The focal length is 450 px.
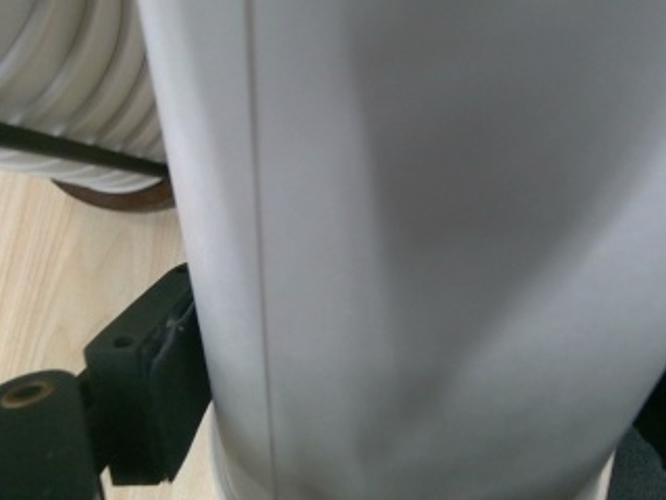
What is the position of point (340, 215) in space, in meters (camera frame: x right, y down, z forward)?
(0.001, -0.004, 0.048)

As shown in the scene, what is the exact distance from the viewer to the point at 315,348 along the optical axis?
0.057 m

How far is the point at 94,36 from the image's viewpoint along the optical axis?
12.4 cm

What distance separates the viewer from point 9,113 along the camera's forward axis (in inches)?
4.61

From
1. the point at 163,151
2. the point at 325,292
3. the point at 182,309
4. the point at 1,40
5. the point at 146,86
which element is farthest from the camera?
the point at 163,151

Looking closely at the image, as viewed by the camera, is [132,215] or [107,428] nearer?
[107,428]

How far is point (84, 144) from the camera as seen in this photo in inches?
5.58

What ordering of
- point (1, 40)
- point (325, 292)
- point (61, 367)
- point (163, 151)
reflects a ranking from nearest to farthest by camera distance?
point (325, 292)
point (1, 40)
point (163, 151)
point (61, 367)

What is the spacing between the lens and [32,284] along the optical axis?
0.736 ft

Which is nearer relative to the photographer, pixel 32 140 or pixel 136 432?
pixel 136 432

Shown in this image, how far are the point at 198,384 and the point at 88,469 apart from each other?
3.0cm

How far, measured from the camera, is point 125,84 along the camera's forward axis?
142mm

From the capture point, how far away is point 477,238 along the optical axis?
48 mm

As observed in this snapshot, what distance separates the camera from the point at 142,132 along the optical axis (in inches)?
6.39

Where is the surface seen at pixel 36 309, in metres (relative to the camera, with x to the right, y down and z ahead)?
(-0.141, 0.028, 0.223)

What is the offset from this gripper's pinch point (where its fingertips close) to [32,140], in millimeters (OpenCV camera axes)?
(-95, -36, 9)

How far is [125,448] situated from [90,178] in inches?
5.45

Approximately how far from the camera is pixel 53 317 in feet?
0.729

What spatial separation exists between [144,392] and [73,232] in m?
0.189

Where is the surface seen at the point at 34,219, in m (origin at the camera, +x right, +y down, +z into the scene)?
(-0.144, -0.015, 0.227)

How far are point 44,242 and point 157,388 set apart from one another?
0.644 feet

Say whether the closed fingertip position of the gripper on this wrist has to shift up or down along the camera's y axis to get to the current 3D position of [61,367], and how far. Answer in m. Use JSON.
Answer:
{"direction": "down", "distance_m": 0.048}

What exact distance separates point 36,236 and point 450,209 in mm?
236

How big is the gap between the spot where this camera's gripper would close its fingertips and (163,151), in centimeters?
11.8

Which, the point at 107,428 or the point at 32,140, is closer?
the point at 107,428

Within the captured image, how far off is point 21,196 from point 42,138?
12.7 cm

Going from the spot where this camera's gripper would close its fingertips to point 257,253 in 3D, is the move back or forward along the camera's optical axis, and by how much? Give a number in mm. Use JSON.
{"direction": "back", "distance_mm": 60}
